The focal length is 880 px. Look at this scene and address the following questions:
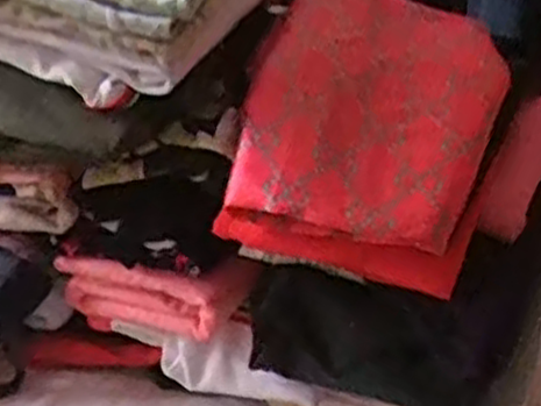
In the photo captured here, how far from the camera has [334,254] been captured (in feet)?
1.99

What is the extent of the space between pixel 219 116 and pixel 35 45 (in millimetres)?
132

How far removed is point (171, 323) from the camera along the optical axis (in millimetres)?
716

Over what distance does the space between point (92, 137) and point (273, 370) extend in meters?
0.23

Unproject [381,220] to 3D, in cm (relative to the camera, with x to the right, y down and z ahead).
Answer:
(7.3, 1.2, 58.0)

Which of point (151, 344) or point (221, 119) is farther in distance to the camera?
point (151, 344)

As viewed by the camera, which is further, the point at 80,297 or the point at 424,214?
the point at 80,297

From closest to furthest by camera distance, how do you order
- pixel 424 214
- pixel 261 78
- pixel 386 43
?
pixel 424 214
pixel 261 78
pixel 386 43

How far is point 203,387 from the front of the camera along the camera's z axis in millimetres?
728

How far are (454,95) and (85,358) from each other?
15.13 inches

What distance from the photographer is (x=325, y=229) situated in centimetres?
58.7

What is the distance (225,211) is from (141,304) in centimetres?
15.2

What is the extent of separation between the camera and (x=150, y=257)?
70.5 cm

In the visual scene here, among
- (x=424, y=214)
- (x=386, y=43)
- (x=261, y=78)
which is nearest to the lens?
(x=424, y=214)

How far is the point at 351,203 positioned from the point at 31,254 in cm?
29.4

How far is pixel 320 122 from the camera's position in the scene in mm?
608

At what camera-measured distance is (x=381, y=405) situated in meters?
0.70

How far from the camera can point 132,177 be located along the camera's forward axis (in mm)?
650

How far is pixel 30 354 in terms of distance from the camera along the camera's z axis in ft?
2.55

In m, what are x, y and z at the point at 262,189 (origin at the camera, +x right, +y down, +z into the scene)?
(-0.005, -0.009, 0.588)

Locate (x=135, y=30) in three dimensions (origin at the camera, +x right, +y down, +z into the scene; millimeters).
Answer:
(-86, -110, 578)

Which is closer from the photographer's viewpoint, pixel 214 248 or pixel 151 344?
pixel 214 248

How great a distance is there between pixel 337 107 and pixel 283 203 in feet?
0.28
